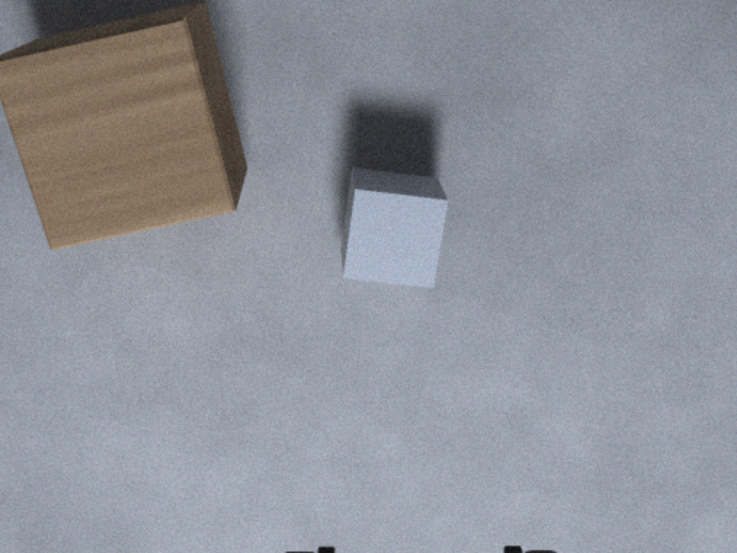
- Estimate how far from the lens the cube at [393, 227] is.
[1] 56 centimeters
[2] 31 centimeters
[3] 103 centimeters
- 2
- Camera distance of the spot at pixel [103, 217]?
[1] 97 centimeters
[2] 28 centimeters
[3] 181 centimeters
[4] 52 centimeters
- 2
- What's the camera's distance to the spot at pixel [3, 15]?
[1] 8 centimeters
[2] 13 centimeters
[3] 31 centimeters
[4] 20 centimeters
- 3
- Give me the range from the camera to the spot at pixel [242, 54].
[1] 32 centimeters
[2] 21 centimeters
- 1
